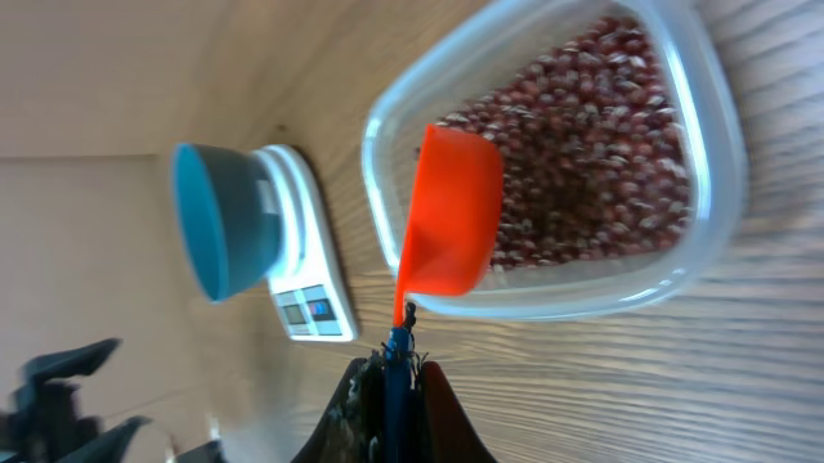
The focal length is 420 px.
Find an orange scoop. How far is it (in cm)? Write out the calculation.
Location: (458, 179)
Edge pixels: (439, 294), (468, 134)
Apparent size = sqrt((468 - 439)**2 + (294 - 134)**2) = 163 px
True size ~ 5.8 cm
Depth = focal length * true size / apparent size = 420 * 5.8 / 163 = 14.9 cm
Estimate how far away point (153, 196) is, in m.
1.077
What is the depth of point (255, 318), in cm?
66.7
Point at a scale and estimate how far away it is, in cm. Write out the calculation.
Location: (307, 290)
Edge pixels: (268, 145), (321, 340)
Apparent size = sqrt((321 - 268)**2 + (340 - 145)**2) = 202 px
True size ~ 21.5 cm
Depth = focal length * true size / apparent size = 420 * 21.5 / 202 = 44.7 cm
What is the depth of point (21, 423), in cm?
41.9
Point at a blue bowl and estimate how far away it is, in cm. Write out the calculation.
Location: (229, 230)
Edge pixels: (207, 146), (249, 287)
Apparent size = sqrt((249 - 207)**2 + (287 - 146)**2) = 147 px
True size ~ 14.2 cm
Depth = focal length * true size / apparent size = 420 * 14.2 / 147 = 40.6 cm
